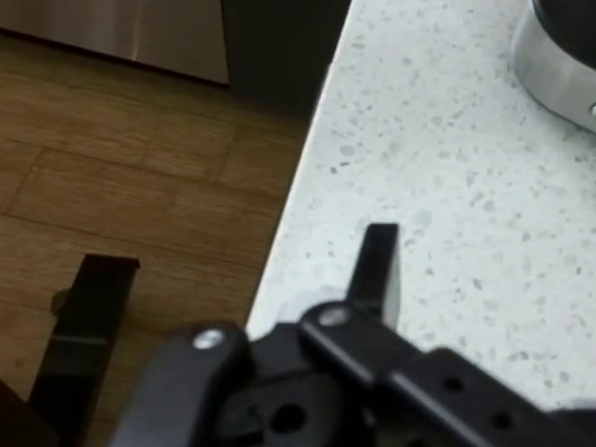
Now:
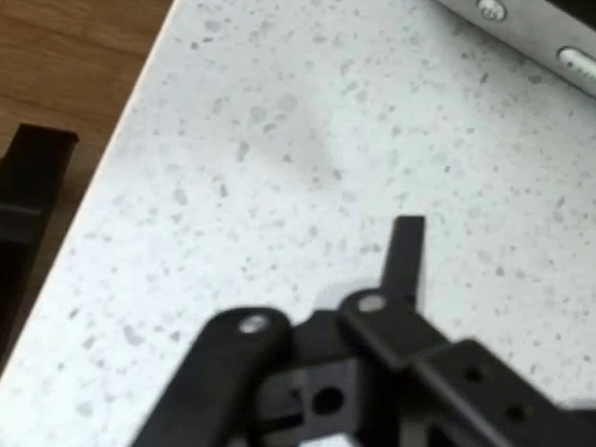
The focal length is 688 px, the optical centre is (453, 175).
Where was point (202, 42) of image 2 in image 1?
[340, 166]
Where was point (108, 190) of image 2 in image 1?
[271, 313]
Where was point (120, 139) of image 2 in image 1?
[277, 263]
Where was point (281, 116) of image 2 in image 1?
[418, 231]
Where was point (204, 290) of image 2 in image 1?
hidden
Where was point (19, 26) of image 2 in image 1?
[81, 160]
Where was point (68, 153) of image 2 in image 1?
[130, 279]
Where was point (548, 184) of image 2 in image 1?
out of view
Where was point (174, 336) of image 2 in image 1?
out of view
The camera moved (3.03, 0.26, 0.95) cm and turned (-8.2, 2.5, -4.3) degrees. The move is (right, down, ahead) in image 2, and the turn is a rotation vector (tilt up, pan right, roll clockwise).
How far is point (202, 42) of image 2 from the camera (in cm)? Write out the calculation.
Match in image 1: (340, 166)
Lens distortion: small
Corrected for the turn = (340, 166) rotated by (8.2, -2.5, 4.3) degrees = (312, 56)
Parallax in x = 312 - 202 = 110 px
Pixels from centre = 312 - 453 = -141 px
Depth = (focal length × move right - pixels from centre × move ahead) / parallax = (688 × 3.03 - (-141) × 0.95) / 110 = (2084.64 - (-133.95)) / 110 = 2218.59 / 110 = 20.2 cm
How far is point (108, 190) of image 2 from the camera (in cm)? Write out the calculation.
Match in image 1: (271, 313)
Lens distortion: small
Corrected for the turn = (271, 313) rotated by (8.2, -2.5, 4.3) degrees = (236, 199)
Parallax in x = 236 - 108 = 128 px
Pixels from centre = 236 - 453 = -217 px
Depth = (focal length × move right - pixels from centre × move ahead) / parallax = (688 × 3.03 - (-217) × 0.95) / 128 = (2084.64 - (-206.15)) / 128 = 2290.79 / 128 = 17.9 cm
